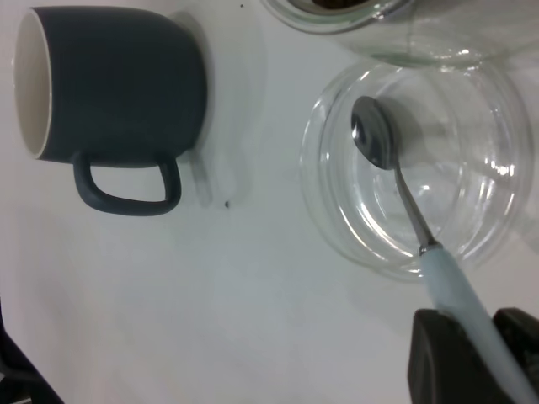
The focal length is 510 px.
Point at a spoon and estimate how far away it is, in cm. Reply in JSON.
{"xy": [489, 342], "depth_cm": 11.3}
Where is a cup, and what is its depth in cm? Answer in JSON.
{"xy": [111, 87], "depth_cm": 26.4}
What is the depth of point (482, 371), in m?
0.094
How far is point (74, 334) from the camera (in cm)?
55.2
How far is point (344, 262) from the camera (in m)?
0.232
